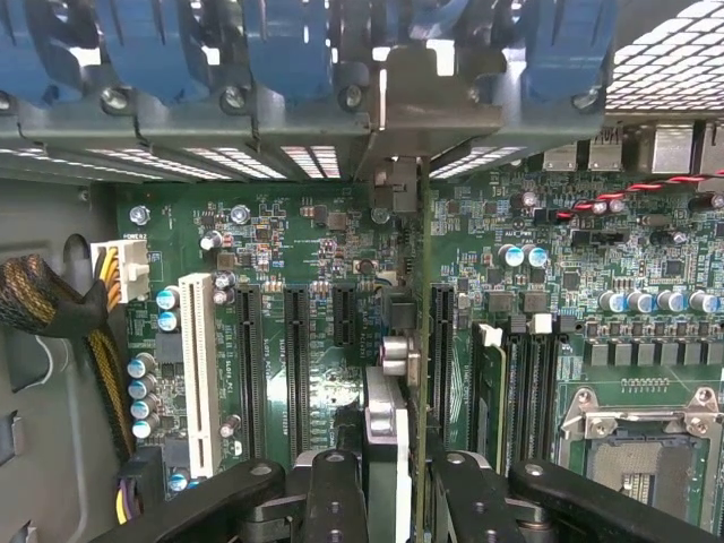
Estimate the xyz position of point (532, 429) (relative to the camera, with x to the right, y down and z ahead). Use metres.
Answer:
(0.078, 0.069, 0.202)

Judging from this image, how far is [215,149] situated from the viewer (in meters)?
0.095

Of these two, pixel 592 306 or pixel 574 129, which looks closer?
pixel 574 129

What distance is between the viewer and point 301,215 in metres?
0.188

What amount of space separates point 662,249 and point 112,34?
0.213m

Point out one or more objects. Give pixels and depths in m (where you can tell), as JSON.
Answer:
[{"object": "green motherboard", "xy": [304, 236], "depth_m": 0.189}, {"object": "gpu", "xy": [397, 373]}]

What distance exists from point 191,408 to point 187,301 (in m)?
0.046

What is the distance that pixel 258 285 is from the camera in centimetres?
19.1

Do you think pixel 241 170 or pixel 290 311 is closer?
pixel 241 170

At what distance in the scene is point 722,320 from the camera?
19.8 centimetres

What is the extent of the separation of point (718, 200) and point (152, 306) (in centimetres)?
24.1

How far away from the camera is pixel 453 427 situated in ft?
0.657

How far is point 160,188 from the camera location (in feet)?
0.611

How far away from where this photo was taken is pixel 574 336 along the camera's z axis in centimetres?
19.7

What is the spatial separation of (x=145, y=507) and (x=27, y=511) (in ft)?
0.151

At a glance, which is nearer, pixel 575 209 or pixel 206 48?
pixel 206 48

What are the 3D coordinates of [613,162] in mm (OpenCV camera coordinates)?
(98, -44, 171)

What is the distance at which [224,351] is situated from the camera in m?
0.195
